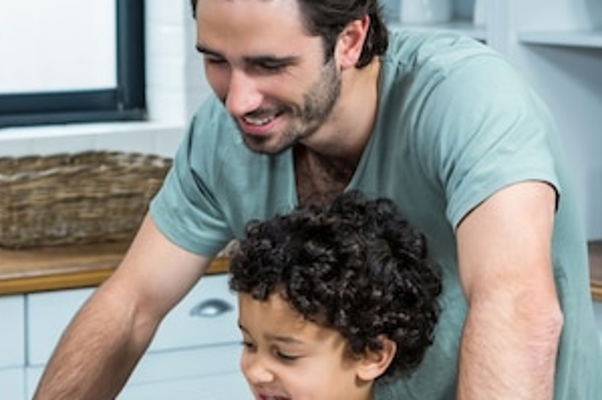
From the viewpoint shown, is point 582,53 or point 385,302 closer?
point 385,302

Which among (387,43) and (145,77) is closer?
(387,43)

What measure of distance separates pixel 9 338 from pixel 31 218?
0.35 metres

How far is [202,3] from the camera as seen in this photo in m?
2.10

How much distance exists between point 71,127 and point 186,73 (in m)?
0.32

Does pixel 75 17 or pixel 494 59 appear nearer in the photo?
pixel 494 59

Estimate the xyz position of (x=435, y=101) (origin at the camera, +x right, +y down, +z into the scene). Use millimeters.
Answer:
(154, -113, 2184)

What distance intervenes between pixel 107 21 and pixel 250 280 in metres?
3.06

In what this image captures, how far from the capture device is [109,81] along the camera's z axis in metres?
4.88

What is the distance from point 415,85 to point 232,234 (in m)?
0.37

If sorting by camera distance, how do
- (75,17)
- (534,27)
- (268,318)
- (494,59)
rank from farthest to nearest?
(75,17)
(534,27)
(494,59)
(268,318)

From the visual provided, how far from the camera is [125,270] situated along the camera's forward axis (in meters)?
2.45

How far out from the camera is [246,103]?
6.81ft

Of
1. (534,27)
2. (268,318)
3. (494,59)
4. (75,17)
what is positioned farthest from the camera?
(75,17)

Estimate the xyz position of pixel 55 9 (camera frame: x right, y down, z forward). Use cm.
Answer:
(-62, -48, 477)

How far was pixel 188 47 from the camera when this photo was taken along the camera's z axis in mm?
4722

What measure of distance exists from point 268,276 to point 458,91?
42 cm

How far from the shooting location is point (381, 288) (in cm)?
189

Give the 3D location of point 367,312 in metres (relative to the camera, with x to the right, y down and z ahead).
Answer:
(0.07, 0.11, 1.87)

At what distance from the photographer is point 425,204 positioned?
2.27 m

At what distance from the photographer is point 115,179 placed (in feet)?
13.7

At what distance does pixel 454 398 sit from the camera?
2.28 m

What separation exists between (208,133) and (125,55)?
2473mm
